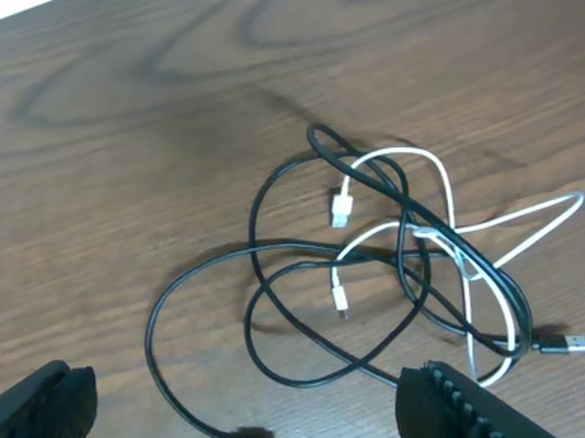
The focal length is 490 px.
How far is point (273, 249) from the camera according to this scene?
0.384 m

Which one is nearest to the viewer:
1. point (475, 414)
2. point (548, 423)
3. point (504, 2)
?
point (475, 414)

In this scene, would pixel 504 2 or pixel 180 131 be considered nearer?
pixel 180 131

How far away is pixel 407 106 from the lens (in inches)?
16.54

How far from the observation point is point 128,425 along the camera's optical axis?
1.135 feet

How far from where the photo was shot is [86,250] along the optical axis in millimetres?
375

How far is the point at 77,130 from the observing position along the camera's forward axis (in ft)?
1.309

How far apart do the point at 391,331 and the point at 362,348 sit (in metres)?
0.025

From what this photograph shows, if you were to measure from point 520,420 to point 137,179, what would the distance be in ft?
1.183

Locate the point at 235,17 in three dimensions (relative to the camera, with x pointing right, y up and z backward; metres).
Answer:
(-0.051, 0.181, -0.433)

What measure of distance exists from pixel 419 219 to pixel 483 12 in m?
0.202

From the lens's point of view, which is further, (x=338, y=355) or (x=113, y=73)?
(x=113, y=73)

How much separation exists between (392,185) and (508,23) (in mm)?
191

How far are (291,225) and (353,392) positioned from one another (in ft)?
0.434

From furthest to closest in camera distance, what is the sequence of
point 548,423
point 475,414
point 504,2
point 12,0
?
point 504,2, point 12,0, point 548,423, point 475,414

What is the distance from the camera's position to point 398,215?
39.6cm

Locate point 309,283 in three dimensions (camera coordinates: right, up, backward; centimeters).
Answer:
(1.2, -4.9, -37.9)

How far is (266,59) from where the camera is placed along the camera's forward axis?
16.71 inches

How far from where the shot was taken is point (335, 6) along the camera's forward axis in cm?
44.1

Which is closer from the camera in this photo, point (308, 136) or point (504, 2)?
point (308, 136)

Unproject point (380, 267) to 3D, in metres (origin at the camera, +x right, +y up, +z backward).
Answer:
(0.067, -0.037, -0.385)

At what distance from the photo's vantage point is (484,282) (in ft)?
1.269

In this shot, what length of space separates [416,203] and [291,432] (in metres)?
0.192
